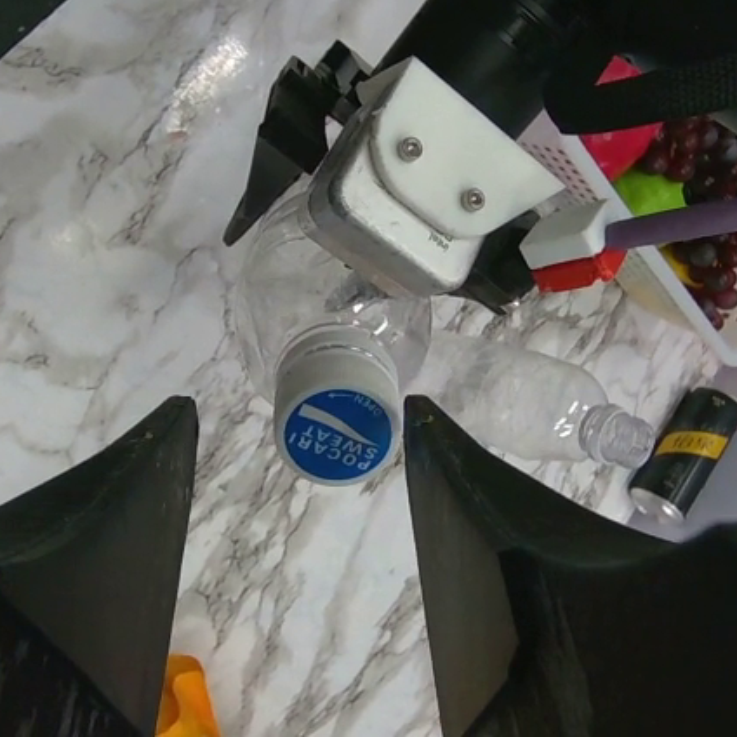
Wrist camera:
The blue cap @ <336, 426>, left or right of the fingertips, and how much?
right 8 millimeters
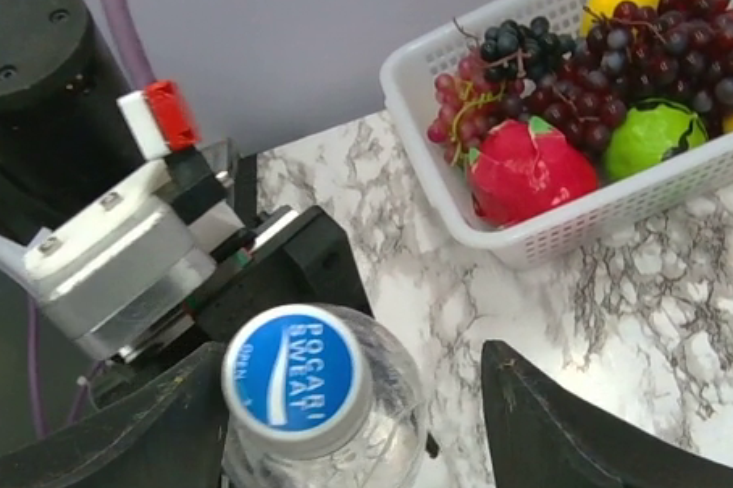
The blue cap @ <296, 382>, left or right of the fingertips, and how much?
left 10 millimeters
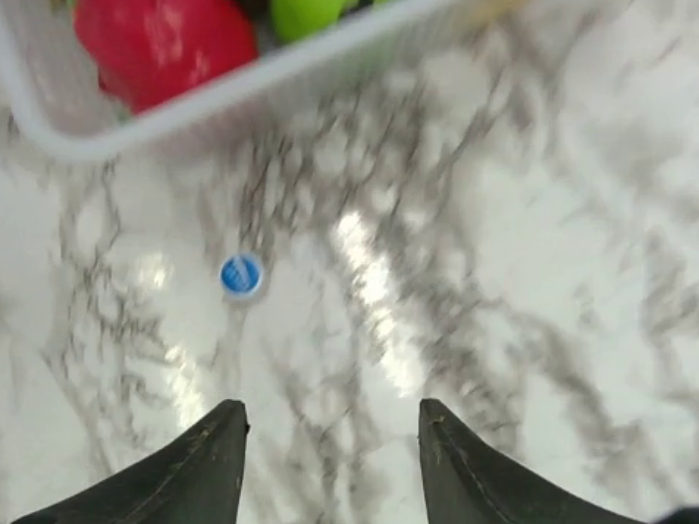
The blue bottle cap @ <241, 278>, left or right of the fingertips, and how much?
left 62 millimeters
